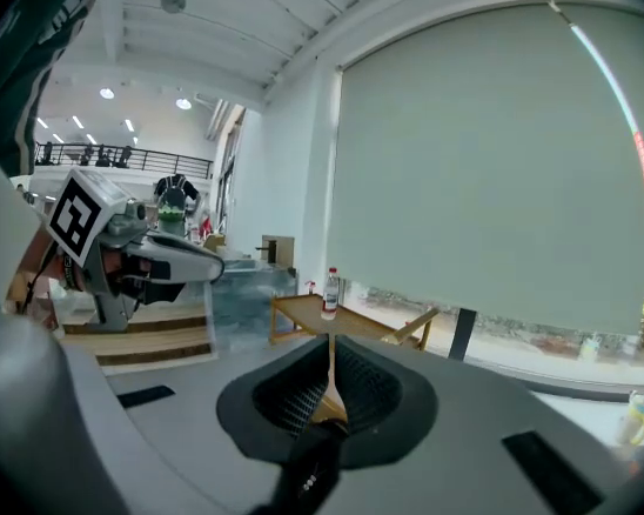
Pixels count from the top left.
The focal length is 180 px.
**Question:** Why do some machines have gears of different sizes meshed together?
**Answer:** Different gear sizes let a machine trade speed for turning force, or the other way round.

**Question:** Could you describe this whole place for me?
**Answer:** This is a bright indoor space with white walls, a high ceiling and an upper level behind a railing. A large pale blind covers most of a big window on the right, and a small wooden stand holds a clear bottle. In the foreground is dark gripping equipment, with another device carrying a patterned marker on the left.

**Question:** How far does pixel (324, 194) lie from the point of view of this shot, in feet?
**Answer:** about 4.2 ft

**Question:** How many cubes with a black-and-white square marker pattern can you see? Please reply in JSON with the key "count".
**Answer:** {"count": 1}

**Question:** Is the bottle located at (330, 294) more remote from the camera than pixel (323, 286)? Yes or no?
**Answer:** no

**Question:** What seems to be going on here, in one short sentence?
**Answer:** A gripper seems to be holding or handling a thin utensil with a wider end.

